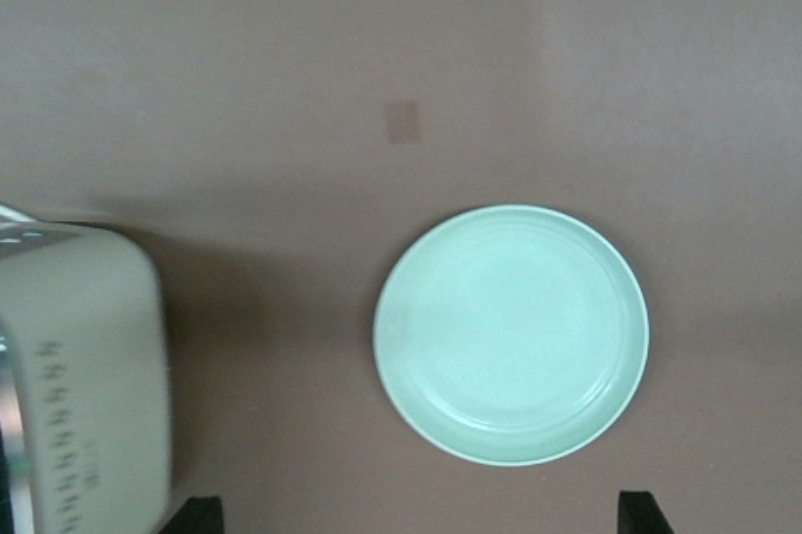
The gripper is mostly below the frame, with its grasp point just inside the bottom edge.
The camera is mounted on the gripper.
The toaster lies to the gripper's left.
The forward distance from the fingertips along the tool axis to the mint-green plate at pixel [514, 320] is 336 mm.
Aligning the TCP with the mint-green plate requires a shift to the right.
